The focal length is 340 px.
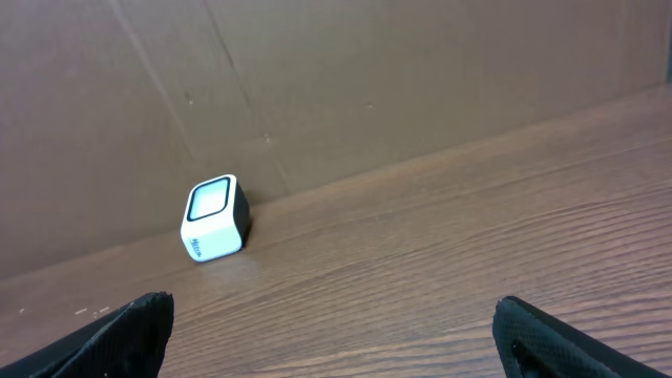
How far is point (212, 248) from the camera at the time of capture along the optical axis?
528 millimetres

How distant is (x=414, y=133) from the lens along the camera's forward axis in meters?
0.61

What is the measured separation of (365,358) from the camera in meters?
0.29

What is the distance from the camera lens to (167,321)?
3.74 inches

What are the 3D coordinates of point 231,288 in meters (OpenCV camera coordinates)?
(-0.136, 0.135, 0.456)

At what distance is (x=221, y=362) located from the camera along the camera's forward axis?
34.5 centimetres

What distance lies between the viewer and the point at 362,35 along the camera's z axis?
1.772ft

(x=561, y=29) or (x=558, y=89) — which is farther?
(x=558, y=89)

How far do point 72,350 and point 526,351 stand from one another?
96 mm

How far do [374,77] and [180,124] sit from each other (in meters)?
0.36

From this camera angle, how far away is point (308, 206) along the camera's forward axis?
0.60m

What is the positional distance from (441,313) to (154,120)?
1.888 ft

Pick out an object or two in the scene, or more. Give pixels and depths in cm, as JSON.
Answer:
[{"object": "cardboard backing", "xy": [368, 63], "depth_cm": 55.9}]

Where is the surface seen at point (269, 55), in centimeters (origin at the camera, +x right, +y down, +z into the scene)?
(-10.5, -21.8, 56.0)

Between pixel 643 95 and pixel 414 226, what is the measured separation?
1.507 ft

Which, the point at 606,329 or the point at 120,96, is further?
the point at 120,96

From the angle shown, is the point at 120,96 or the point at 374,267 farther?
the point at 120,96

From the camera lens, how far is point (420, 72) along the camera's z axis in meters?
0.56
